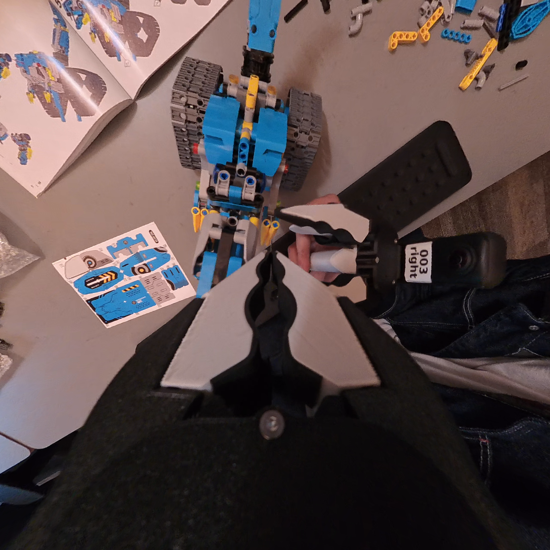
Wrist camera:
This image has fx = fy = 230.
**What's the range from the camera to the point at (432,38)?**
287 millimeters.

**Tell me how far into the scene the point at (233,372) sits, measured from the camera.**
67 millimeters.

**Give me the range from the camera to the point at (234,391).**
70 millimeters.

**Looking at this photo, what's the depth of the point at (210,324)?**
82 millimeters.

**Figure out whether the point at (425,163) or the point at (164,378) is nearer the camera.**
The point at (164,378).

**depth of the point at (155,174)**
315 millimeters.

**Please determine how far apart the point at (234,391) and the point at (210,324) are.**
24 millimeters.

